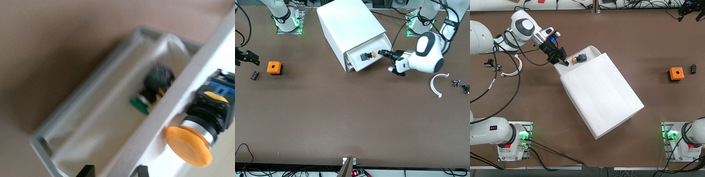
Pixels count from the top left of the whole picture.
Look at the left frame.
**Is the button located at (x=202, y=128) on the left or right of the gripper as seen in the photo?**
right

